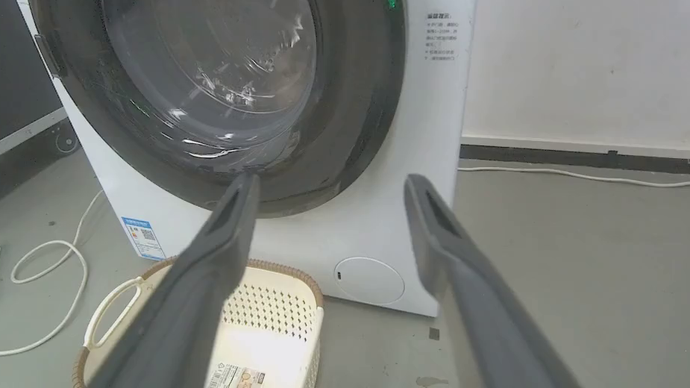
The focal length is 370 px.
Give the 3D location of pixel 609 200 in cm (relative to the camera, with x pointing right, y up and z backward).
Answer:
(58.5, -1.4, -82.5)

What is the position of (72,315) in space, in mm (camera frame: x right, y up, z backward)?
(-530, -237, -673)

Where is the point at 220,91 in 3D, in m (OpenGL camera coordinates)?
(-0.179, 0.149, -0.519)

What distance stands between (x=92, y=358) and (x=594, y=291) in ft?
2.612

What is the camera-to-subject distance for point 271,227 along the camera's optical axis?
23.06 inches

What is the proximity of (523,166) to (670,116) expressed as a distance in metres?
0.314

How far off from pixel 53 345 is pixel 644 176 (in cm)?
129.6

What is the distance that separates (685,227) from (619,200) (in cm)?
12.5

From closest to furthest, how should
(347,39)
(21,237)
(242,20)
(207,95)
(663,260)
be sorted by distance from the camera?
(347,39) < (242,20) < (207,95) < (663,260) < (21,237)

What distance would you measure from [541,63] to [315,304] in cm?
71.7

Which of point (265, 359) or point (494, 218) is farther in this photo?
point (494, 218)

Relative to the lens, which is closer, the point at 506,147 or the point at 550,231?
the point at 550,231

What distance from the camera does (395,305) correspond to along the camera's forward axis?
2.008ft

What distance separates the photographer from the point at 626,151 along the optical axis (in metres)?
0.859

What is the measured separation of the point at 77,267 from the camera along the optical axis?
2.535ft

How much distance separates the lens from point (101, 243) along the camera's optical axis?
0.831 meters

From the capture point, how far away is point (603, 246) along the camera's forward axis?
729 mm

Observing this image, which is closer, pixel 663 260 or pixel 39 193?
pixel 663 260

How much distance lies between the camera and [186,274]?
0.082 metres

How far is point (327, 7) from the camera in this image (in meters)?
0.347

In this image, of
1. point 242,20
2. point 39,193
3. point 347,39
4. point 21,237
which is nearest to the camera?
point 347,39

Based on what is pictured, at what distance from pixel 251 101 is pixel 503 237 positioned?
56.7 centimetres

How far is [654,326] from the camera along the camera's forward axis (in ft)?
1.945
